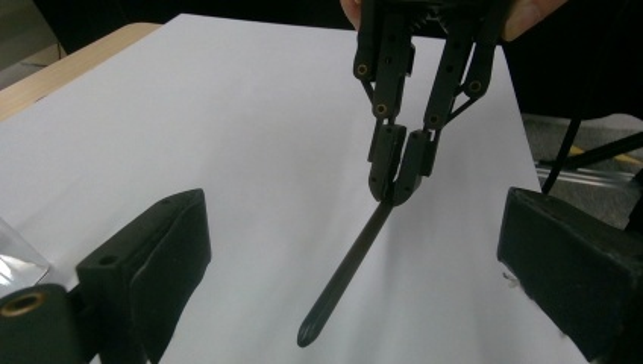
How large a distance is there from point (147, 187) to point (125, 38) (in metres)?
0.39

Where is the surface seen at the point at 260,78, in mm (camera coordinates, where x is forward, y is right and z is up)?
(391, -74, 124)

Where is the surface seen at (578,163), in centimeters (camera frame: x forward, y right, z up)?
(109.6, 86.2, 6.3)

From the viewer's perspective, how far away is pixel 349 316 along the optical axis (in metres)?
0.19

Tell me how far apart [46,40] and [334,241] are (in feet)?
6.14

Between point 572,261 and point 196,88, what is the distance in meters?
0.38

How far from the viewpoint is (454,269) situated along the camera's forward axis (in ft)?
0.70

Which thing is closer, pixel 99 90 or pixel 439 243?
pixel 439 243

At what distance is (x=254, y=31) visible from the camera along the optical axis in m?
0.49

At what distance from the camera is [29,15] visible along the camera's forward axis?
4.514 feet

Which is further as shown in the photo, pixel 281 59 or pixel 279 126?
pixel 281 59

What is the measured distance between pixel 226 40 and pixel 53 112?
233mm

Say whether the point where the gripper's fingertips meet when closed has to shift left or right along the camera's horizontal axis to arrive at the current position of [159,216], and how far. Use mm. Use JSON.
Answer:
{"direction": "left", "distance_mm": 48}

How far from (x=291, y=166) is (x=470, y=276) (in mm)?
160

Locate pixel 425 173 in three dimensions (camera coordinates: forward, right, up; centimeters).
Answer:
(16.8, 5.3, 0.4)

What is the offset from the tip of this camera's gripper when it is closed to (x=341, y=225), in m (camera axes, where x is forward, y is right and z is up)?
(0.126, 0.005, -0.024)

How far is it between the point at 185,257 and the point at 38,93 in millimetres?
466

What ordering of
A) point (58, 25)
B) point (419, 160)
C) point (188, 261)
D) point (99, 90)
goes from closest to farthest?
point (188, 261) < point (419, 160) < point (99, 90) < point (58, 25)

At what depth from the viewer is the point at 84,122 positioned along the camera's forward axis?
1.063ft

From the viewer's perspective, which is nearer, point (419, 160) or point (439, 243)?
point (419, 160)

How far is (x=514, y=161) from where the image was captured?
11.44 inches

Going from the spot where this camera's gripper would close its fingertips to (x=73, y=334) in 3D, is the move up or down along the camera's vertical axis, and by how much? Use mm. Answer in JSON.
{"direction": "down", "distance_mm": 16}

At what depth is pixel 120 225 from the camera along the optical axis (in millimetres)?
235

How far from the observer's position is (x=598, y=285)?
0.06 m

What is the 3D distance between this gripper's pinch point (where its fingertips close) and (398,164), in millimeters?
71

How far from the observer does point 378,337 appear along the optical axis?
0.602 ft

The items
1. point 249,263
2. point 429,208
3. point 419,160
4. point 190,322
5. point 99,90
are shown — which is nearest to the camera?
point 419,160
